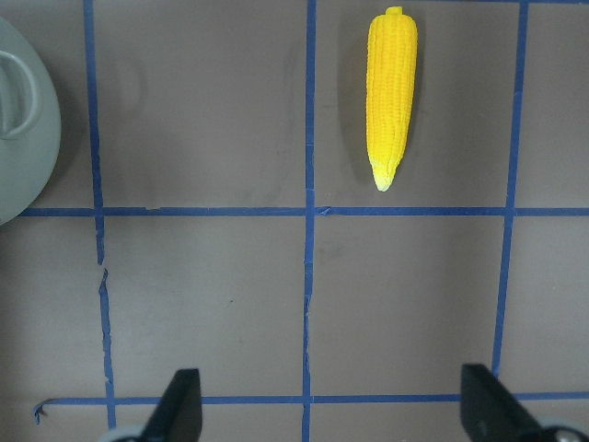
### Q: how far are the fingertips from the corn? [cm] Roughly is fine.
35 centimeters

